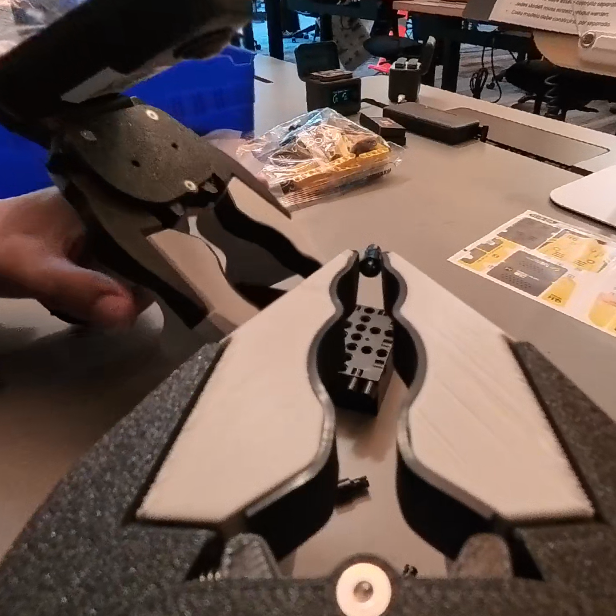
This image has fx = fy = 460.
Give the 3D distance separating the surface at <137, 571> and the surface at <57, 309>. Roughly is fine.
Around 21 centimetres.

Which of the two, the surface at <57, 309> or the surface at <137, 571>, is further from the camera?
The surface at <57, 309> is the more distant one.

Compute the depth of the surface at <558, 408> in camera coordinates. Roughly is fine.
Approximately 7 centimetres.

Which object lies further away from the lens, the surface at <435, 26> or the surface at <90, 35>?
The surface at <435, 26> lies farther out.

Give me the range from the camera to the surface at <68, 28>. Roughly is fine.
The depth is 18 centimetres.

